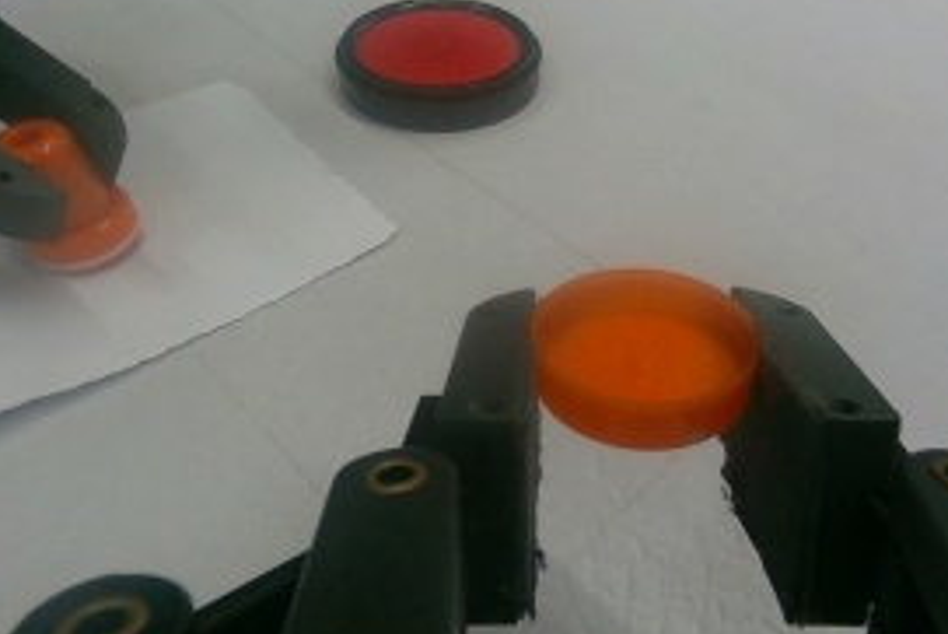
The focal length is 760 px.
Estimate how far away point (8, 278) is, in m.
0.189
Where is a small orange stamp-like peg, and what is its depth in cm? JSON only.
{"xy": [96, 243], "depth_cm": 18.8}
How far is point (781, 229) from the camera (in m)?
0.219
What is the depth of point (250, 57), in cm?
26.9
